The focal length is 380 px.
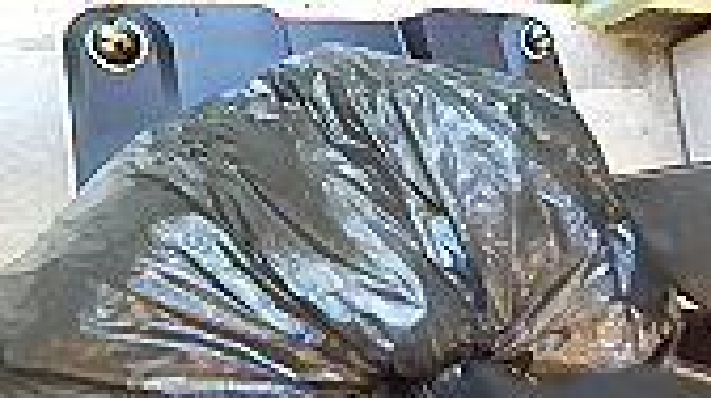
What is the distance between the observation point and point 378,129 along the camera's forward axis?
14.6cm

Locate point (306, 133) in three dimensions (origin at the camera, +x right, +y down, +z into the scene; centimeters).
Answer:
(-1.9, -2.6, 15.4)

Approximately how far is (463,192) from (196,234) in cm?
9.1

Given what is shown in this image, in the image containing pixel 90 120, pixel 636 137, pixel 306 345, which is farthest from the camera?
pixel 636 137

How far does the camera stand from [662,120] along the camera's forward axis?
1.05m

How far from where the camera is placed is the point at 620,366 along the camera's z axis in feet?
0.41

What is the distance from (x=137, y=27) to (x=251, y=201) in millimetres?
392

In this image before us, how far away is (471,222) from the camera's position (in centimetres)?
12.5

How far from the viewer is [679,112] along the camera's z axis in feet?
3.48

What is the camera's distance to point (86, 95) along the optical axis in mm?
393

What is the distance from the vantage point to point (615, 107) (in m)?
1.01

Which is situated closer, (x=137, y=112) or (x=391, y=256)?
(x=391, y=256)

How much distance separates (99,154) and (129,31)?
0.14 metres

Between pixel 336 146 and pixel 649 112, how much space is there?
4.007 ft

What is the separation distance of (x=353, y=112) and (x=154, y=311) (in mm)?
99

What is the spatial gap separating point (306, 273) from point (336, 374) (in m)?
0.03

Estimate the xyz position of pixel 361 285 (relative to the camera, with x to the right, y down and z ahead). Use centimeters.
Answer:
(0.2, 2.7, 11.9)

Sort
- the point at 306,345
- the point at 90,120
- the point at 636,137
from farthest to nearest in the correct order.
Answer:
the point at 636,137 → the point at 90,120 → the point at 306,345

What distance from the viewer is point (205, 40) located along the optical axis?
0.45 metres

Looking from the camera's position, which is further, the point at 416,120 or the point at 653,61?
the point at 653,61

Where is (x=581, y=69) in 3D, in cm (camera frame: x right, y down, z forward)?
(57.9, -33.1, 98.0)

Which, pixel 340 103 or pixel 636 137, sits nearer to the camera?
pixel 340 103

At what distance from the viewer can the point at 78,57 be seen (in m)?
0.40
